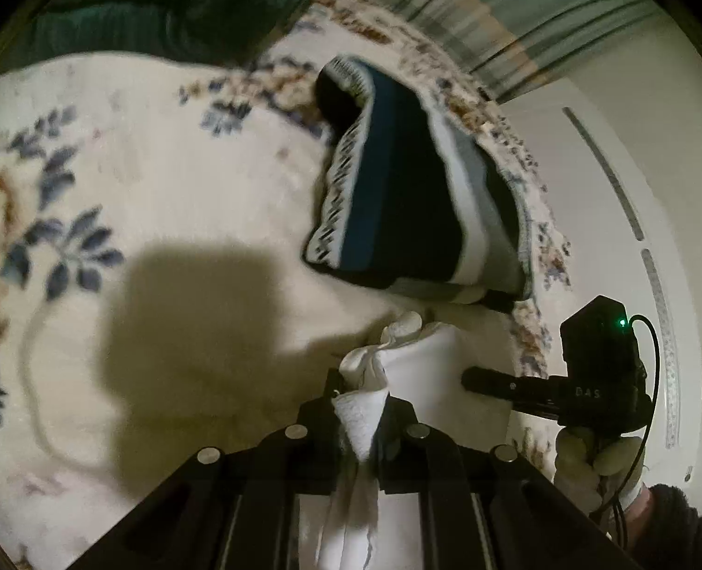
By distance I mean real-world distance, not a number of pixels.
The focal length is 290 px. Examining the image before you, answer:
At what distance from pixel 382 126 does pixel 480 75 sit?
1.39 metres

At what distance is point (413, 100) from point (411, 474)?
266 mm

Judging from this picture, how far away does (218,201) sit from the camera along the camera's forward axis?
147 mm

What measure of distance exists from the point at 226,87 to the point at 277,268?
0.539 ft

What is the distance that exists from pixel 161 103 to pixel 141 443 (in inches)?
8.31

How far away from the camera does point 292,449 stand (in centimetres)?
6.8

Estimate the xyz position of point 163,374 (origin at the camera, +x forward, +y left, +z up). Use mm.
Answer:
(105, 87, -40)

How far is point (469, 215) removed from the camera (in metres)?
0.20

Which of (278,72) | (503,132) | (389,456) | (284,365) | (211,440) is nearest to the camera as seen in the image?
(389,456)

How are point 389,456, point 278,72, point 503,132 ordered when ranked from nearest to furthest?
1. point 389,456
2. point 278,72
3. point 503,132

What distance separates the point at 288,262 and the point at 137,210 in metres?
0.09

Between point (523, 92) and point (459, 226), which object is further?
point (523, 92)

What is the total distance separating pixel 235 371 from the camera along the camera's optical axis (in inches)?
4.96

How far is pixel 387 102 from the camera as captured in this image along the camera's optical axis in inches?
6.95

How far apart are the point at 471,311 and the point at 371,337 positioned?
0.461 feet

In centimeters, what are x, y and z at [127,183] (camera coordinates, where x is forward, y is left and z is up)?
(11.4, 12.4, 5.9)

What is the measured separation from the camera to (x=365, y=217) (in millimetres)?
160

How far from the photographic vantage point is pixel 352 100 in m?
0.19

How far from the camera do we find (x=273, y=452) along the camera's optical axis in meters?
0.07

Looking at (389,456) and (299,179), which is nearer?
(389,456)

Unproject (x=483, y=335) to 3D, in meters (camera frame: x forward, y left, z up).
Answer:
(0.274, -0.141, -0.052)

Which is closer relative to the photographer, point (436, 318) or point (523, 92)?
point (436, 318)

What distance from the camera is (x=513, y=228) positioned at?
28.1 centimetres
